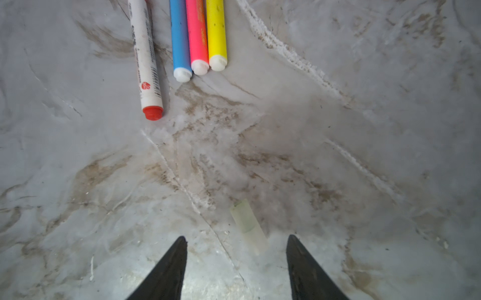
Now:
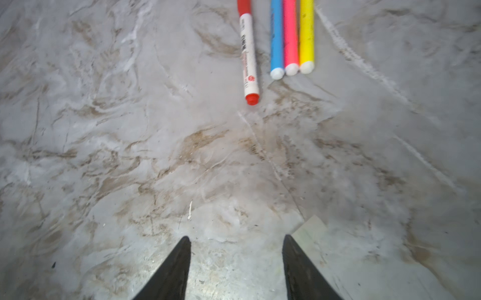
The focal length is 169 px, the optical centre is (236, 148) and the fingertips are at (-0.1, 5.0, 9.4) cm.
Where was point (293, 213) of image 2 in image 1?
[217, 252]
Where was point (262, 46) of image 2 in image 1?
[164, 38]
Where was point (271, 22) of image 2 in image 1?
[169, 5]
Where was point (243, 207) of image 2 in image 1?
[157, 254]
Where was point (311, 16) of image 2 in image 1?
out of view
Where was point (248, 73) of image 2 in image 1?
[141, 79]
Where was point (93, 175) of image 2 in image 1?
out of view
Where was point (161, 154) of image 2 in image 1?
[48, 199]
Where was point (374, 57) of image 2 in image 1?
[299, 41]
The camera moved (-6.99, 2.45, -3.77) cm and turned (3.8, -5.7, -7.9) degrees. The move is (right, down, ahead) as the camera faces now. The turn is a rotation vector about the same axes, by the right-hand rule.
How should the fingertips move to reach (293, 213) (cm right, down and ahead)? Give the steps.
Same point in image 1: (217, 252)
Lens distortion: small
Without the rotation = (217, 252) rotated by (-3.8, 5.7, 7.9) degrees = (218, 264)
Disparity in x = 218 - 293 = -75 px
Pixels from centre = 218 - 236 = -18 px
Depth = (focal length * move right - pixels from centre * move ahead) / disparity = (169 * (-6.99) - (-18) * (-3.77)) / (-75) = (-1181.31 - 67.86) / (-75) = -1249.17 / (-75) = 16.7 cm
Right of the camera: about 5.6 cm
Down from the camera: about 6.0 cm
Offset = (right, down, depth) - fingertips = (5.6, 6.0, 16.7) - (-0.1, 5.0, 9.4) = (5.7, 1.0, 7.3) cm
Between the fingers? no
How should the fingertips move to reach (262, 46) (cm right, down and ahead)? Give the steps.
Same point in image 1: (164, 38)
Lens distortion: small
Without the rotation = (164, 38) rotated by (-3.8, 5.7, 7.9) degrees = (199, 49)
Disparity in x = 199 - 262 = -63 px
Pixels from centre = 199 - 236 = -37 px
Depth = (focal length * move right - pixels from centre * move ahead) / disparity = (169 * (-6.99) - (-37) * (-3.77)) / (-63) = (-1181.31 - 139.49) / (-63) = -1320.8 / (-63) = 21.0 cm
Right of the camera: about 3.2 cm
Down from the camera: about -11.9 cm
Offset = (right, down, depth) - fingertips = (3.2, -11.9, 21.0) - (-0.1, 5.0, 9.4) = (3.3, -16.9, 11.6) cm
Between the fingers? no
